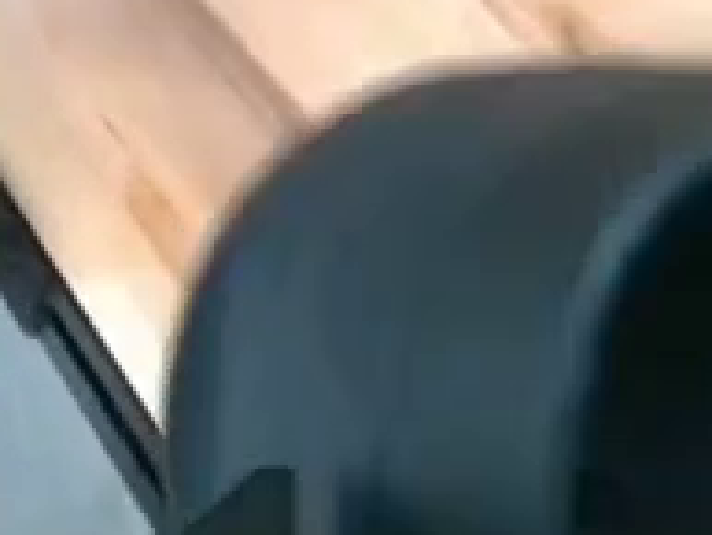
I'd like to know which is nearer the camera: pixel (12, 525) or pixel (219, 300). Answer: pixel (219, 300)
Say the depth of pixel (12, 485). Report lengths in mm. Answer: 2868
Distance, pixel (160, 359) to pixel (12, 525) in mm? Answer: 2835
